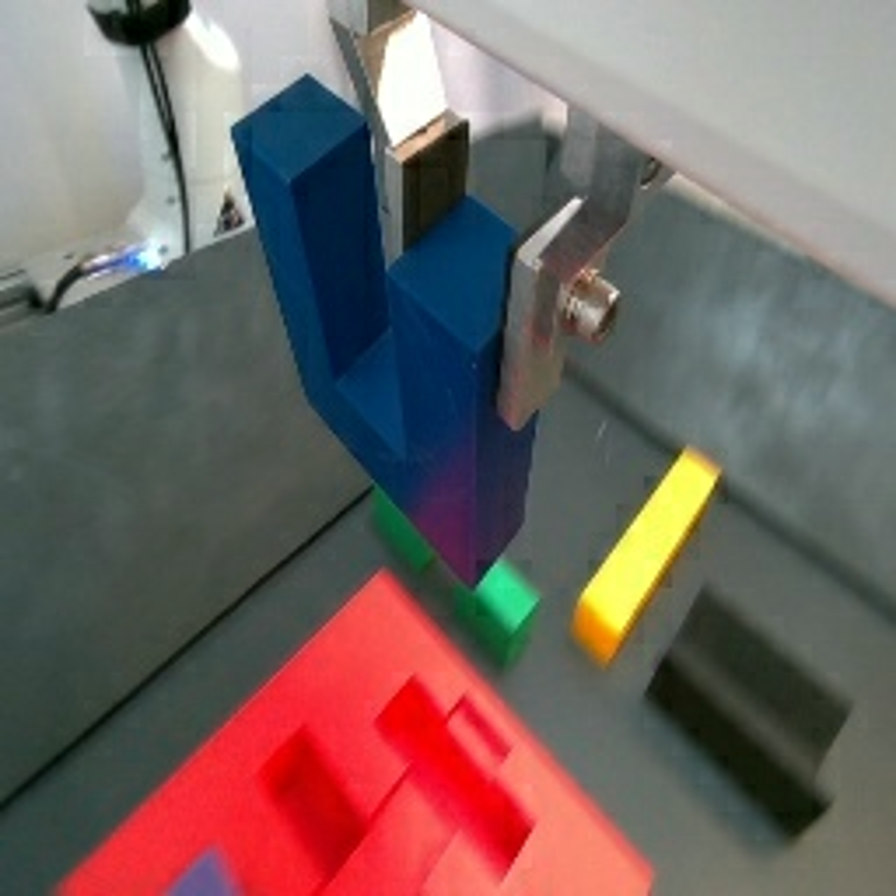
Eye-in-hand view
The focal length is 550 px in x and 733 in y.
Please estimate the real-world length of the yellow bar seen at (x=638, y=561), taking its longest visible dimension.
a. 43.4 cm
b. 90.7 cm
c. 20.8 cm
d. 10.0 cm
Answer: c
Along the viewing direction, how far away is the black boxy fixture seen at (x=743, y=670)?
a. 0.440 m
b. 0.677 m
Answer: a
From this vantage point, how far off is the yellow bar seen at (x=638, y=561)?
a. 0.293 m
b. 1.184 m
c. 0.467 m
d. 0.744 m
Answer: c
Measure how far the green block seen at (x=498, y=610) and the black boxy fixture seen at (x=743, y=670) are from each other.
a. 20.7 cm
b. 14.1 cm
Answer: a
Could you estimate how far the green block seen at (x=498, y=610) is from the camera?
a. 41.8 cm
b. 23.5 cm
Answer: a
